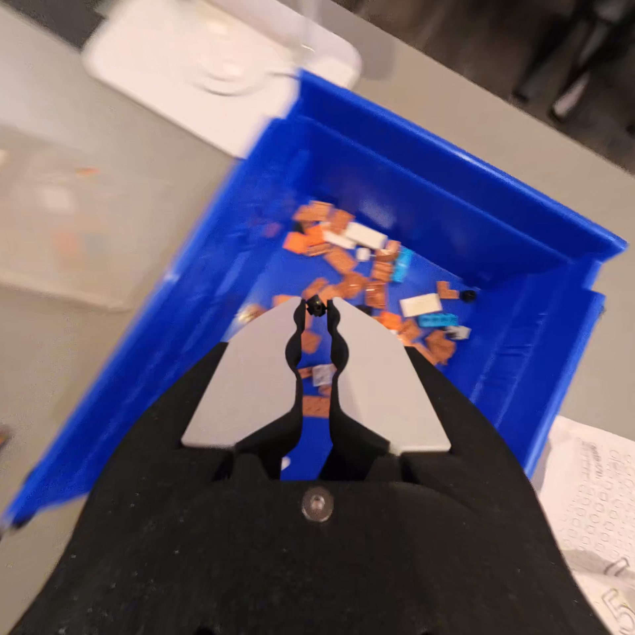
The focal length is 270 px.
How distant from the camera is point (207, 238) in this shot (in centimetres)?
14.7

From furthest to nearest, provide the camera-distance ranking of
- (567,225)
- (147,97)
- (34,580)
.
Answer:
(147,97) > (34,580) > (567,225)

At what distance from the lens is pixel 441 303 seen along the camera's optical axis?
24.6cm

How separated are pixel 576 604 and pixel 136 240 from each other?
0.307 m

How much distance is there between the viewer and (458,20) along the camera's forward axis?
3.896ft

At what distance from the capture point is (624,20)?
3.597 feet

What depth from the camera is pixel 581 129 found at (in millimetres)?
1164

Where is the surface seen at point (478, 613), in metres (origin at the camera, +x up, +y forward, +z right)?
(-0.043, 0.039, 0.023)

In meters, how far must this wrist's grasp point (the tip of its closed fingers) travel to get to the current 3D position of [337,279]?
0.105

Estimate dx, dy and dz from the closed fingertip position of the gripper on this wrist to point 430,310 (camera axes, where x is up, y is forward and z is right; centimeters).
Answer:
(-0.2, 9.5, 10.1)

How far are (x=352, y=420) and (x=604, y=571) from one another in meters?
0.287

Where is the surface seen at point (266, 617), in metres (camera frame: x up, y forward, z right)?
(-0.043, 0.038, -0.007)

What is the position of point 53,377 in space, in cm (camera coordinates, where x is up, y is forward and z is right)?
(-5.1, 22.6, -22.4)

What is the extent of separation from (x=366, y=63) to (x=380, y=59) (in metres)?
0.016

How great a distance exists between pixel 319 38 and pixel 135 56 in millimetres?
181

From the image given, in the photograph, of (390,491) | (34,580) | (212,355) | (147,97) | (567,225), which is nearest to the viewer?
(390,491)

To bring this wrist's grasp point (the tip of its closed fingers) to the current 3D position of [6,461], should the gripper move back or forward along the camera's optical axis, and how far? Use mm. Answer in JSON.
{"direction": "forward", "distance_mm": 72}

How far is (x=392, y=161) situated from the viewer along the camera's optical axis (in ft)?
0.580

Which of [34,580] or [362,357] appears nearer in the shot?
[362,357]

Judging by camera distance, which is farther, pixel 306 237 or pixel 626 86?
pixel 626 86

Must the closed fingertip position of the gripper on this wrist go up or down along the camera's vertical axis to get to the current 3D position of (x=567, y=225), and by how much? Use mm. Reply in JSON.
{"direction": "up", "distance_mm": 45}

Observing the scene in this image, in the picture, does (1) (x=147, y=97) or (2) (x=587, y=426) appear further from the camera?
(1) (x=147, y=97)

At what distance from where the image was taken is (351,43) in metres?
0.274

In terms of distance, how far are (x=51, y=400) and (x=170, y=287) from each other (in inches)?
7.46

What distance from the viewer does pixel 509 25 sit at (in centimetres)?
119.9

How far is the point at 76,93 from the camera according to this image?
25.5cm

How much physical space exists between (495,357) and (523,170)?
0.682 ft
